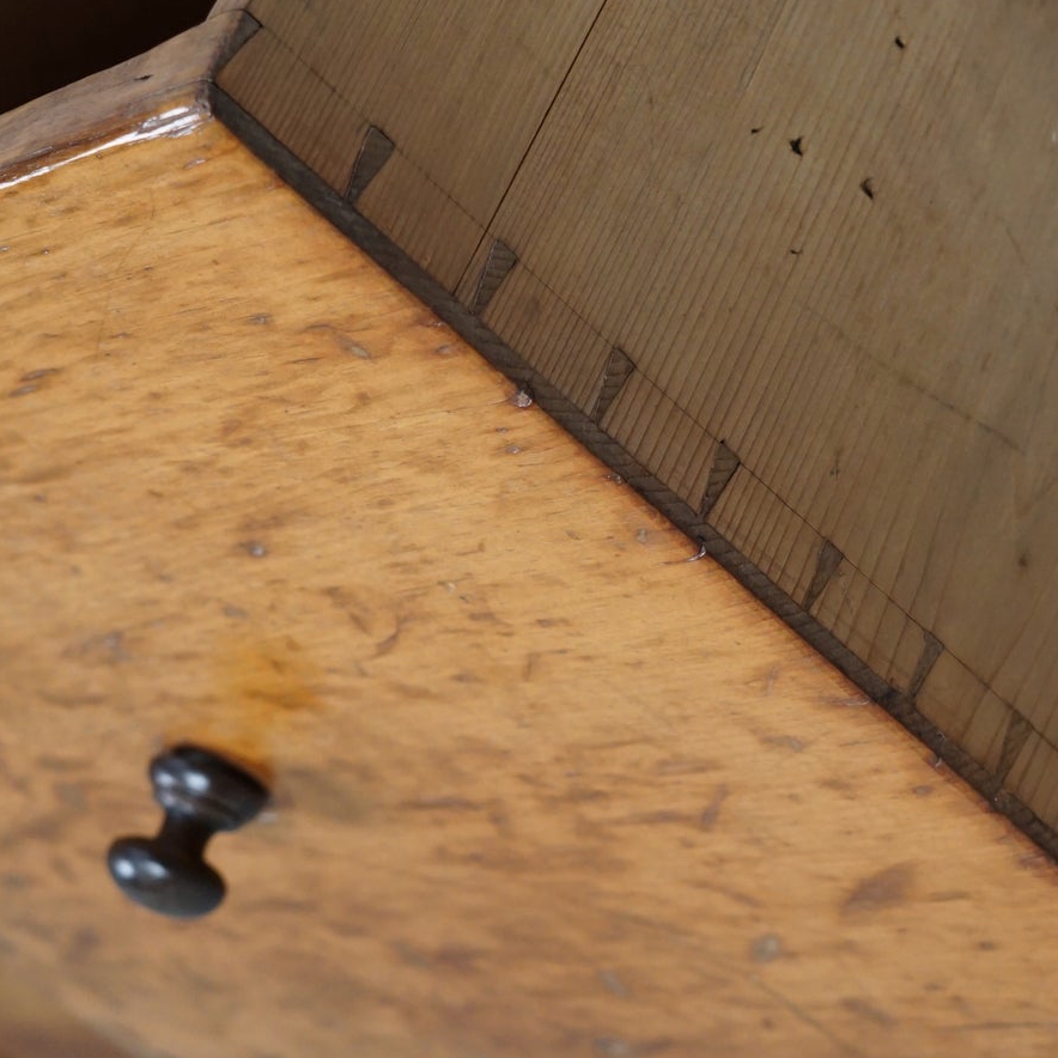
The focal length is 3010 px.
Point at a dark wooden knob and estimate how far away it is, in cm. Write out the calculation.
Position in the image: (187, 832)
Opposite edges: (147, 907), (223, 756)
Size in pixels = √((223 - 147)² + (907 - 756)²) = 169 px
Physical size ≈ 3.0 cm
Depth = focal length × physical size / size in pixels = 3010 × 3.0 / 169 = 53.4 cm
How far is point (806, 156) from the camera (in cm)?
44.8
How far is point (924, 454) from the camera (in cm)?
45.5
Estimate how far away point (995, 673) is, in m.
0.46
